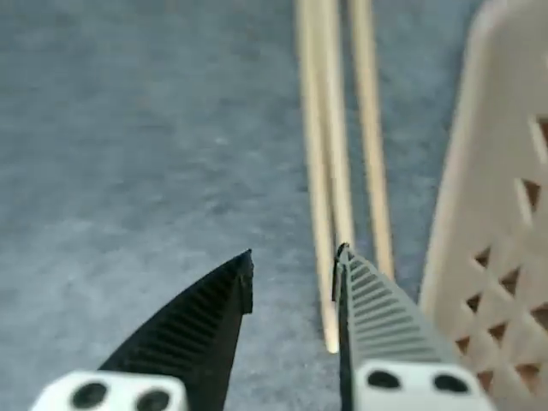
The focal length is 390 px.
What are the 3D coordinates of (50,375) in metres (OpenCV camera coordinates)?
(-0.102, 0.082, 0.184)

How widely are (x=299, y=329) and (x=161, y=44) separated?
0.433 feet

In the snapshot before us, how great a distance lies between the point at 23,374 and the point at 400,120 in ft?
0.668

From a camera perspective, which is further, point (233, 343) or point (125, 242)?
point (125, 242)

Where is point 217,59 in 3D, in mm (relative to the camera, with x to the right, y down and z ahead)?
(-19, -54, 151)

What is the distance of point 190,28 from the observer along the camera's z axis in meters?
0.150

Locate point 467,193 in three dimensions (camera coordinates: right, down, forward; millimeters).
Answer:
(77, -3, 151)

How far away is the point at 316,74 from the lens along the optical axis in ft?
0.484

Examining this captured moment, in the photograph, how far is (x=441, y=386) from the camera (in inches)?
2.91

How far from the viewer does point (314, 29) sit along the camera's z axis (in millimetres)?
143

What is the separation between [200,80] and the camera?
0.152 metres

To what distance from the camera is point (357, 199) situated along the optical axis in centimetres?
15.9

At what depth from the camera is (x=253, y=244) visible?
16.6cm

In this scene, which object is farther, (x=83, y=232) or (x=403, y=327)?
(x=83, y=232)

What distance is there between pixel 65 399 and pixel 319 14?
137mm

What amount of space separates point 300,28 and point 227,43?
2.8cm

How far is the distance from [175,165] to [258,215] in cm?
4.0

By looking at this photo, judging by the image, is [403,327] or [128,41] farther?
[128,41]

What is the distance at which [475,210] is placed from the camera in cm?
14.6

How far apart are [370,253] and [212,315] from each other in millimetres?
85

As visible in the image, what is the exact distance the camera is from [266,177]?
0.159m
